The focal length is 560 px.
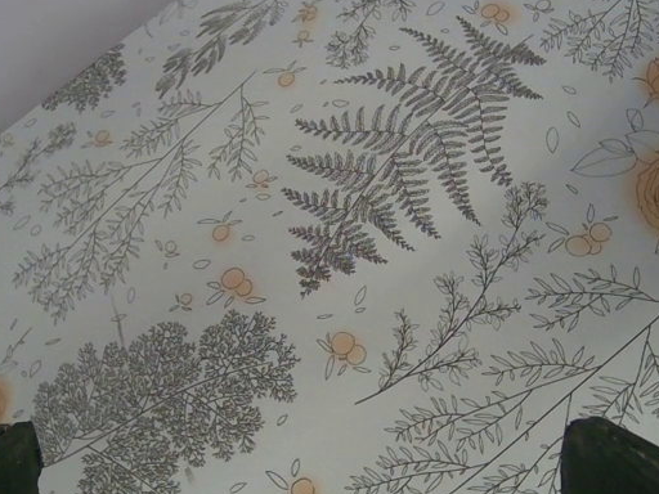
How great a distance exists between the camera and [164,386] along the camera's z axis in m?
0.246

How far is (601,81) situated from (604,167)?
0.140 feet

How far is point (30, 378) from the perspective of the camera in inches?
10.19

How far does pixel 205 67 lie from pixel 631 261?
226 millimetres

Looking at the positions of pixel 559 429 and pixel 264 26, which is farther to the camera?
pixel 264 26

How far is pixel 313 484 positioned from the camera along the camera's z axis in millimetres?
222

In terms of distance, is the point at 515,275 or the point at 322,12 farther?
the point at 322,12

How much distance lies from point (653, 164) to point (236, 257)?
184 mm

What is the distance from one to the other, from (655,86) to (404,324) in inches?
5.95

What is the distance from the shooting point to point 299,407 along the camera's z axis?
233 mm

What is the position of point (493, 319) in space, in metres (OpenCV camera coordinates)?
(0.066, 0.030, 0.232)

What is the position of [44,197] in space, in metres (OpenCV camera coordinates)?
(-0.156, -0.027, 0.293)

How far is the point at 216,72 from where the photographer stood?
0.980 feet

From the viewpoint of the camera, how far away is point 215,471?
230 millimetres

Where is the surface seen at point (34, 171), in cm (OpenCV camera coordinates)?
(-16.6, -4.2, 30.0)

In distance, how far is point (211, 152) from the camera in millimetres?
282

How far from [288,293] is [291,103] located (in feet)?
0.327

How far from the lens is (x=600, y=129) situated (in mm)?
250

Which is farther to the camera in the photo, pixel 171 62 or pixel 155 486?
pixel 171 62

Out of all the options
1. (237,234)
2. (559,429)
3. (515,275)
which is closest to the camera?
(559,429)

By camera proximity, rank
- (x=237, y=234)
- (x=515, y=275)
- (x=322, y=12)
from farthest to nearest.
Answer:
(x=322, y=12) > (x=237, y=234) > (x=515, y=275)

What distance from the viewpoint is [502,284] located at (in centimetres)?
23.6

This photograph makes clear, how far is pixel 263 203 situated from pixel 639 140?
16.6 cm
